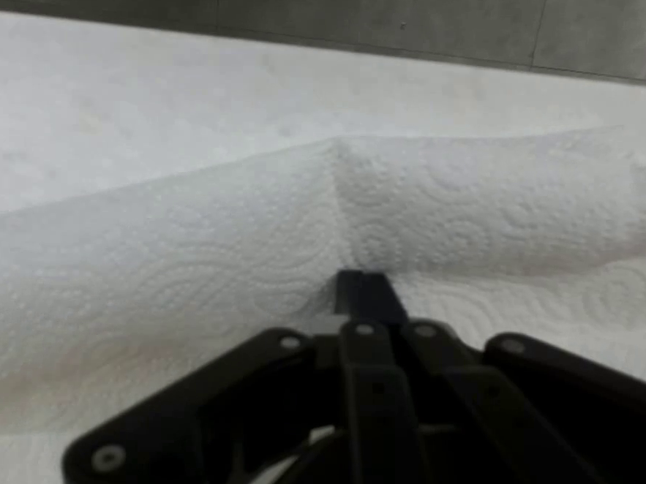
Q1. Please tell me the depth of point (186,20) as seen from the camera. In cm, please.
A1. 98.8 cm

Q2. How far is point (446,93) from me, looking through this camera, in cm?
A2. 16.6 cm

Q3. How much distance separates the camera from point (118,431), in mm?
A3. 88 mm

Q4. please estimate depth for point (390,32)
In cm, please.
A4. 106.3 cm

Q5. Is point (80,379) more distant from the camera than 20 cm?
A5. no

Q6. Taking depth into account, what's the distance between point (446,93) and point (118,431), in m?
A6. 0.130 m

